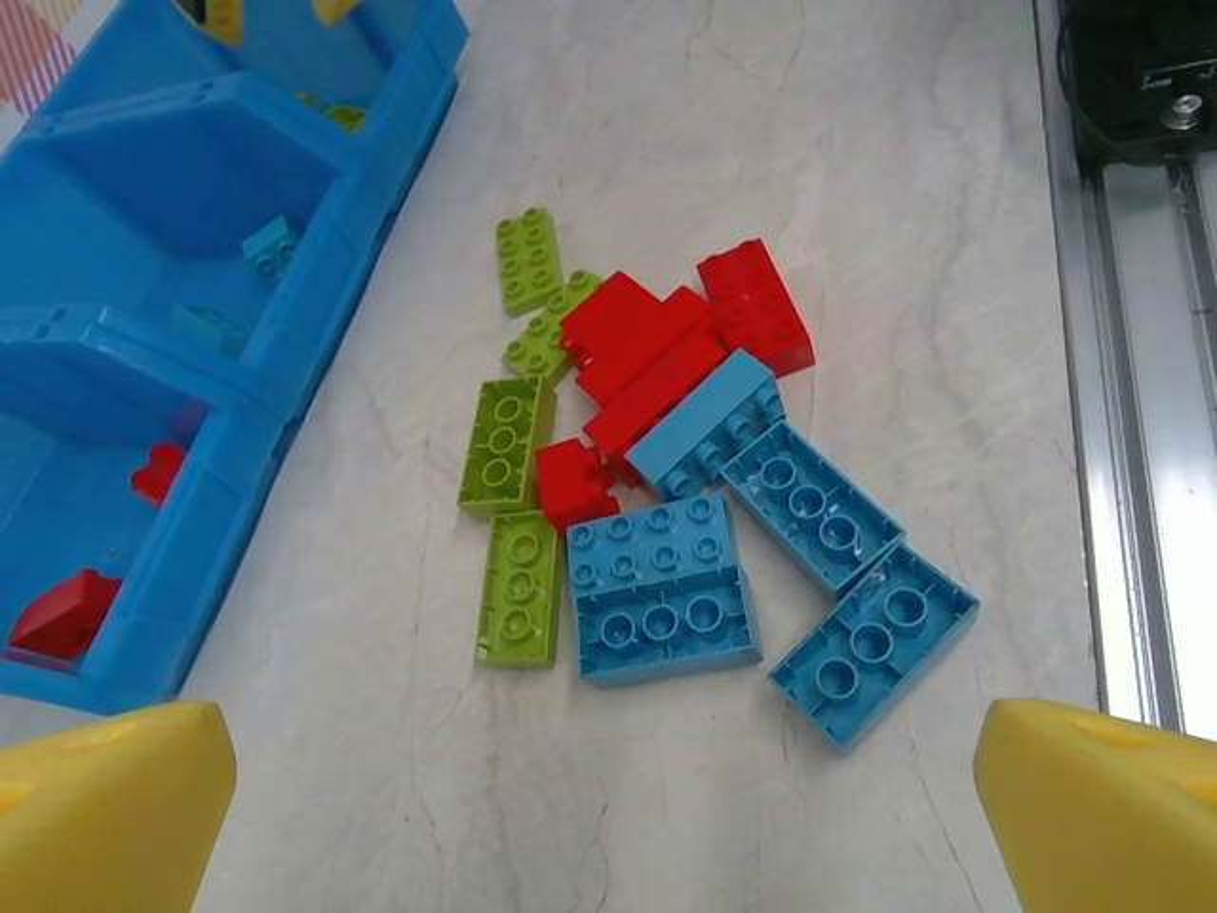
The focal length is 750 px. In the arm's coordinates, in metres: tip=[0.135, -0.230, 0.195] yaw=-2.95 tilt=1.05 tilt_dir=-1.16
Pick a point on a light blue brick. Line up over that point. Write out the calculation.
Light blue brick: pixel (662, 588)
Going straight down, the gripper lands at: (803, 844)
Error right in the picture ~ -0.036 m
Error up in the picture ~ 0.084 m
Picture right, in the arm's axes = (cos(yaw), sin(yaw)) = (cos(-2.95), sin(-2.95)) = (-0.982, -0.190)
Picture up, in the arm's axes = (-sin(yaw), cos(yaw)) = (0.190, -0.982)
Move = error right * picture right + error up * picture up = -0.036 * (-0.982, -0.190) + 0.084 * (0.190, -0.982) = (0.051, -0.076) m
New position = tip + move = (0.135, -0.230) + (0.051, -0.076) = (0.186, -0.306) m
Distance to move = sqrt(0.051**2 + (-0.076)**2) = 0.092 m
Lined up already (within 0.02 m)? 0.092 >= 0.02, so no
